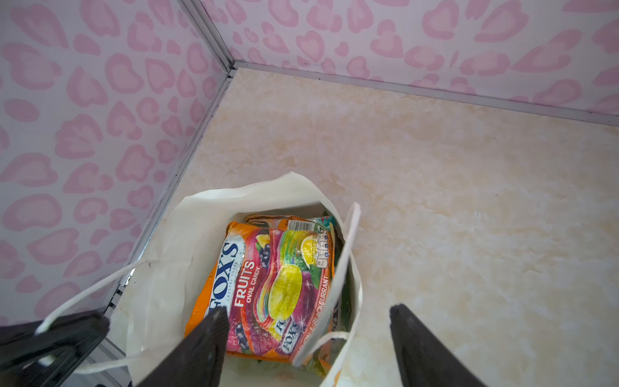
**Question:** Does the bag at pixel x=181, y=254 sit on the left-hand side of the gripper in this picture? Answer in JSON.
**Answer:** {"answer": true}

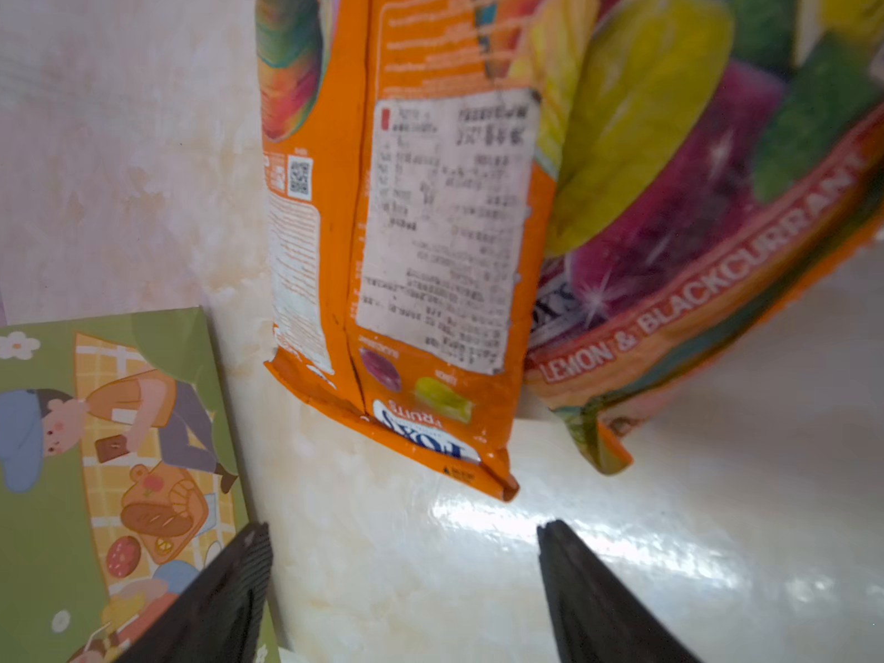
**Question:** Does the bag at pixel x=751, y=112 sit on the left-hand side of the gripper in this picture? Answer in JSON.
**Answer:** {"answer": false}

